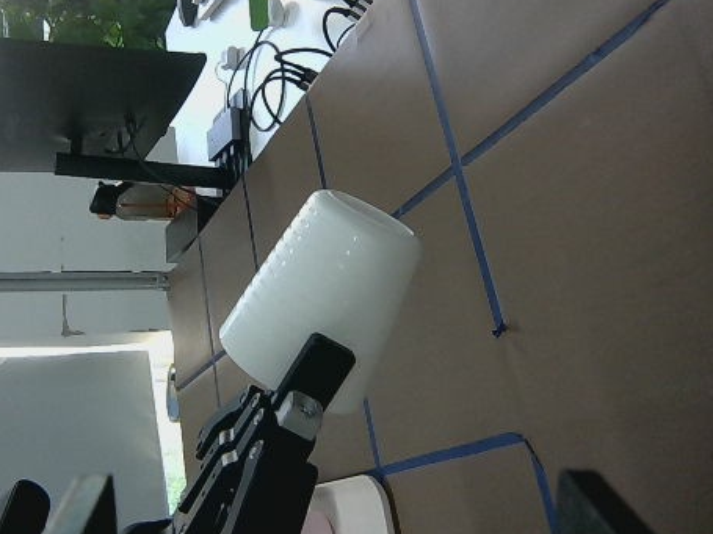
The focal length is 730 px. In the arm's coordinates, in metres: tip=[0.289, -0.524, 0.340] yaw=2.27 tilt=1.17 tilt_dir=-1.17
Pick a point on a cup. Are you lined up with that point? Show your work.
Cup: at (322, 287)
Spot straight below the gripper: right of the picture
Gap right in the picture ~ -0.133 m
Gap up in the picture ~ 0.056 m
Picture right, in the arm's axes = (cos(yaw), sin(yaw)) = (cos(2.27), sin(2.27)) = (-0.644, 0.765)
Picture up, in the arm's axes = (-sin(yaw), cos(yaw)) = (-0.765, -0.644)
Move = gap right * picture right + gap up * picture up = -0.133 * (-0.644, 0.765) + 0.056 * (-0.765, -0.644) = (0.043, -0.138) m
Goal = tip + move = (0.289, -0.524) + (0.043, -0.138) = (0.332, -0.662) m
Length of the move = sqrt(0.043**2 + (-0.138)**2) = 0.145 m
Lined up (within 0.02 m)? 0.145 >= 0.02, so no
